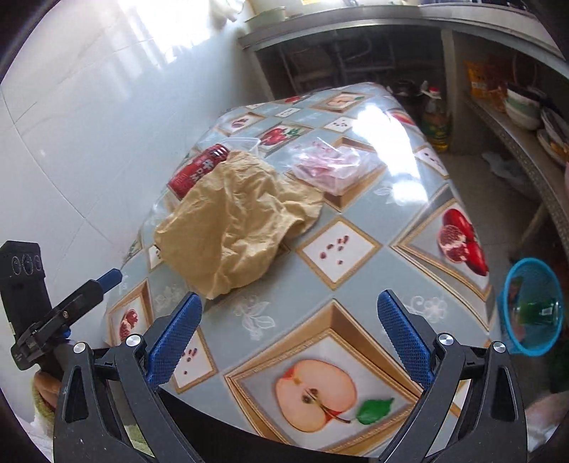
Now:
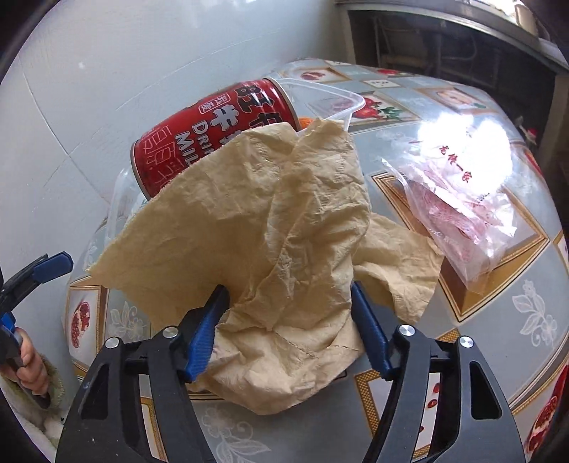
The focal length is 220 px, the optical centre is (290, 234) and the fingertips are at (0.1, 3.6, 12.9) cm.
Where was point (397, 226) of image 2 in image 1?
[298, 184]
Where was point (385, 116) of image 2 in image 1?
[289, 137]
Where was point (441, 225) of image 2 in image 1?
[319, 178]
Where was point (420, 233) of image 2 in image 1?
[307, 187]
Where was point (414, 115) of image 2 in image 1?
[308, 128]
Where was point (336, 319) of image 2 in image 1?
[270, 217]
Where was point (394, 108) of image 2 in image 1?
[295, 128]
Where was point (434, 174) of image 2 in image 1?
[313, 158]
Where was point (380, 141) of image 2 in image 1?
[285, 154]
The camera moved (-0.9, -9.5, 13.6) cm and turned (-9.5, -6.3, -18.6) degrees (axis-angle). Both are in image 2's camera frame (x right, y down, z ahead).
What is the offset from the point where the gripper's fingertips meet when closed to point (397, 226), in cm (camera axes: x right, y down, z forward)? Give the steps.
Match in image 1: (298, 184)
Lens distortion: small
Without the rotation = (298, 184) rotated by (9.5, 6.3, 18.6) degrees = (346, 153)
Parallax in y = 153 − 226 = -73 px
Pixels from centre = 153 − 234 = -81 px
Depth = (focal length × move down − pixels from centre × move ahead) ÷ parallax = (220 × (-9.5) − (-81) × 13.6) ÷ (-73) = (-2090 − (-1101.6)) ÷ (-73) = -988.4 ÷ (-73) = 13.5 cm
Right of the camera ≈ 7.1 cm
Down from the camera ≈ -0.5 cm
From the fingertips = (right, down, depth) − fingertips = (7.1, -0.5, 13.5) − (0.1, 3.6, 12.9) = (7.0, -4.1, 0.6) cm
Is that point where the fingertips would close? no
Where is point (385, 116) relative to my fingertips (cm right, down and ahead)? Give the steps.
Match in image 1: (289, 137)
Lens distortion: too large to triangulate
Depth ≈ 22.2 cm
Right of the camera ≈ 11.6 cm
Down from the camera ≈ -14.3 cm
From the fingertips = (right, down, depth) − fingertips = (11.6, -14.3, 22.2) − (0.1, 3.6, 12.9) = (11.5, -17.9, 9.3) cm
Is that point where the fingertips would close? no
